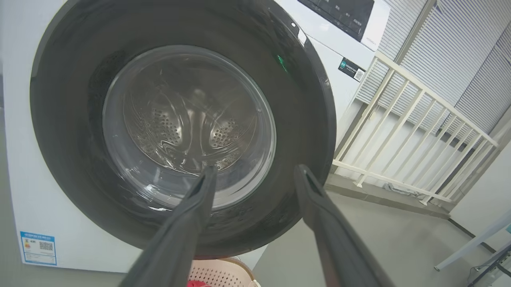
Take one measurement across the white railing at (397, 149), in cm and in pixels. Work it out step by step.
Actual span ≈ 77.4 cm
Edge pixels: (375, 179), (439, 96)
Span in the image = √((439 - 375)² + (179 - 96)²) = 105 px
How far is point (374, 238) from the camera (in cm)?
113.5
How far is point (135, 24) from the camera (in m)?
0.262
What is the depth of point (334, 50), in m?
0.372
